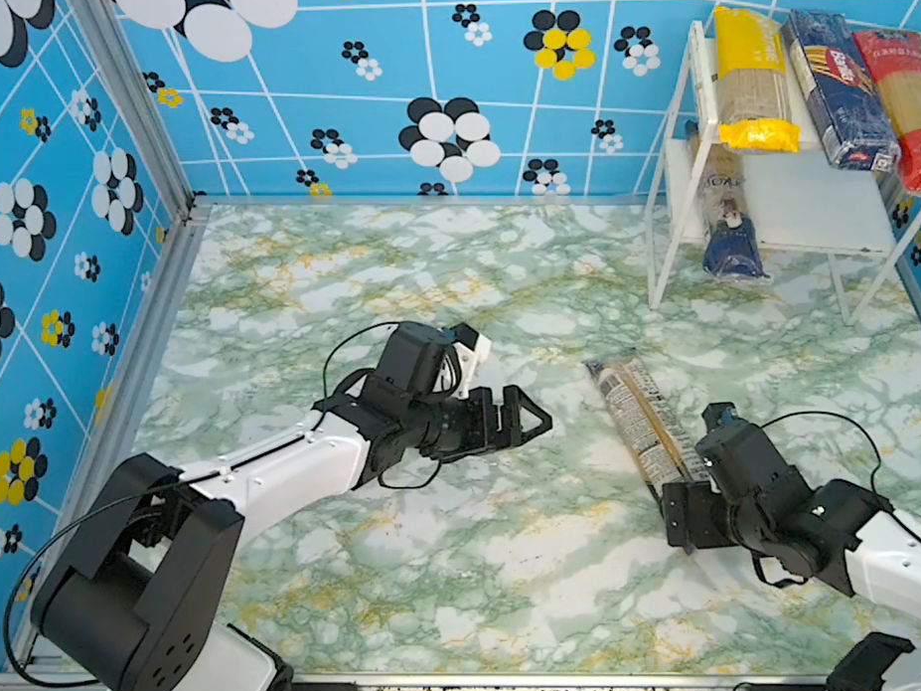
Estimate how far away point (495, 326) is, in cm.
107.3
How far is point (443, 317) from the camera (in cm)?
107.7
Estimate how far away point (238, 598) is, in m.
0.84
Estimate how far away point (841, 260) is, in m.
1.14
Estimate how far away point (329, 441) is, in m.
0.60
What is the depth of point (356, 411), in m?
0.67
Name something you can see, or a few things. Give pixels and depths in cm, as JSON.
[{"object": "dark blue clear spaghetti bag", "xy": [733, 246], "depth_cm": 90.0}]
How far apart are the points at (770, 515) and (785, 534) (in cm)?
2.4
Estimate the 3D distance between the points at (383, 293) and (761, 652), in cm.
66.9
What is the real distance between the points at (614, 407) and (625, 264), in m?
0.27
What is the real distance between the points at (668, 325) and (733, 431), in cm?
39.0
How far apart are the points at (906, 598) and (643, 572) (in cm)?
35.0
